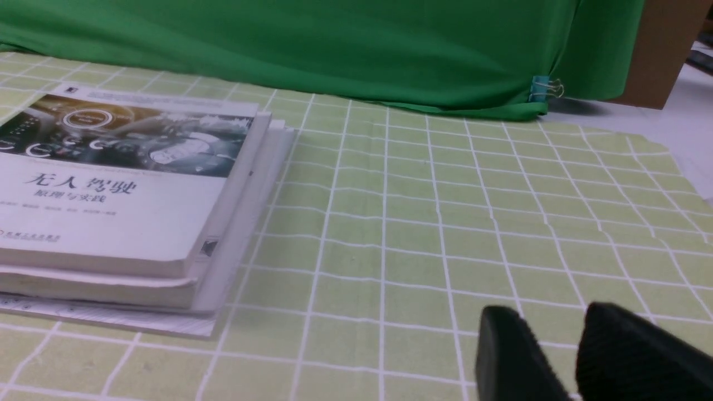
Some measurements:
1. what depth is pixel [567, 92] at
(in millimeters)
642 millimeters
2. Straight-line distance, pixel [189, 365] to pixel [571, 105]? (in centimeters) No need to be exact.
58 centimeters
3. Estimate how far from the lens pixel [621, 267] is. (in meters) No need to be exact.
0.38 meters
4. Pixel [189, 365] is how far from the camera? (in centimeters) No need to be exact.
28 centimeters
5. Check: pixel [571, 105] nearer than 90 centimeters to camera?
Yes
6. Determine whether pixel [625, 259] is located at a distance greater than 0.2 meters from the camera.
Yes
